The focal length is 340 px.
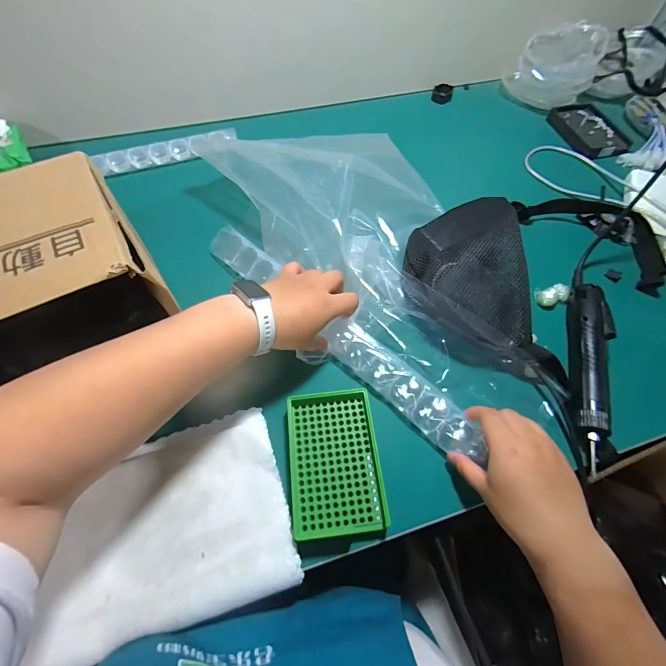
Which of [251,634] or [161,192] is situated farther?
[161,192]

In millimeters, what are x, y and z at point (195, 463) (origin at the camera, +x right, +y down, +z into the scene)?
(-143, 136, 351)

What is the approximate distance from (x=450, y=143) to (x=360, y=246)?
41.5 cm

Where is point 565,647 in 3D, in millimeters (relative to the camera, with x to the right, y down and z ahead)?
(190, 257, 276)

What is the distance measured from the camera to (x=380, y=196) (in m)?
0.561

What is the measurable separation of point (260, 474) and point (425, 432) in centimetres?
18.2

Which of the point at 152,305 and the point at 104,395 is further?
the point at 152,305

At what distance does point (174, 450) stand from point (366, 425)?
0.205m

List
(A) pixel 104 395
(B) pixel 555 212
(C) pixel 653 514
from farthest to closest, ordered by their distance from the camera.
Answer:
1. (C) pixel 653 514
2. (B) pixel 555 212
3. (A) pixel 104 395

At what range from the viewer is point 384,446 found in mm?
394

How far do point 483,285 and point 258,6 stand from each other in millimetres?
692

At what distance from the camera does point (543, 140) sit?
23.91 inches

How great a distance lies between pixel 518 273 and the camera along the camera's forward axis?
1.303ft

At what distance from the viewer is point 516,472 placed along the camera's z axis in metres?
0.283

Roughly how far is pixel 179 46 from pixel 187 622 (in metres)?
0.832

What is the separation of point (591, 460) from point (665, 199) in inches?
16.76

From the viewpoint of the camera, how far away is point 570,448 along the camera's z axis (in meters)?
0.367

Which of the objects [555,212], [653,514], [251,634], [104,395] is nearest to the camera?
[104,395]

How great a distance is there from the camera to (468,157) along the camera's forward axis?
2.144 ft

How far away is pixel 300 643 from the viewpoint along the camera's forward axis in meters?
0.282

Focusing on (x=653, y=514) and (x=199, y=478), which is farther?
(x=653, y=514)

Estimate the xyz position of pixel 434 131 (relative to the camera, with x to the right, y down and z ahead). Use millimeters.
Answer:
(201, -399, 669)

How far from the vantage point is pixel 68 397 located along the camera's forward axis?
218 mm
